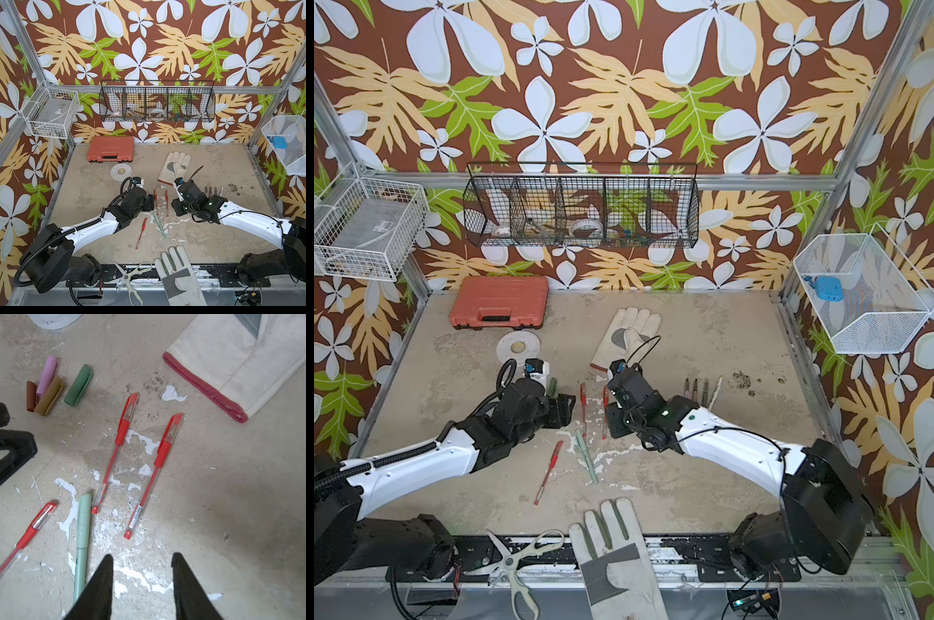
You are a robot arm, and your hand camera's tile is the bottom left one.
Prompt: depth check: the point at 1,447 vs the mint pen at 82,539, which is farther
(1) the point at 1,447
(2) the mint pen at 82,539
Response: 2

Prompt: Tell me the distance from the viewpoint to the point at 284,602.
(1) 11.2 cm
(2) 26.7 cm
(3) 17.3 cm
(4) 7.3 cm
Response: 3

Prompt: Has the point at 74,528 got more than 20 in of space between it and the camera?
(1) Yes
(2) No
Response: 2

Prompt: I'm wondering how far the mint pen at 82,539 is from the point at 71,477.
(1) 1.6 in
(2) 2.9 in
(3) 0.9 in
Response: 2

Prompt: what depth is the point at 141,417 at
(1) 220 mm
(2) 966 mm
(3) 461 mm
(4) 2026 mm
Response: 1

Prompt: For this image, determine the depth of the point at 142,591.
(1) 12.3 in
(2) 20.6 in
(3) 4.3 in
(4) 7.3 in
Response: 4

